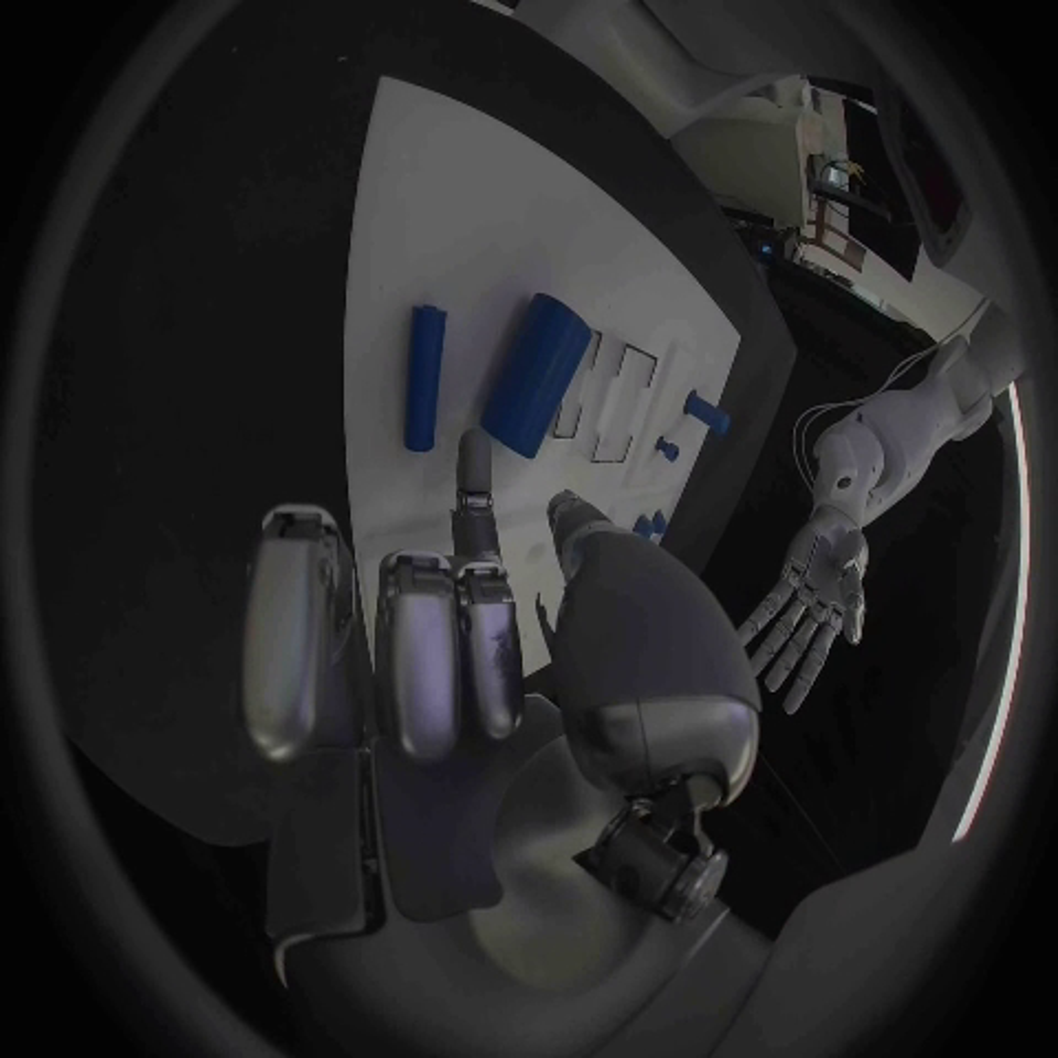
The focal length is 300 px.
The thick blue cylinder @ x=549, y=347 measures 0.03 meters across.
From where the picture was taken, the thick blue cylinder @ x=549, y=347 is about 0.12 meters away.
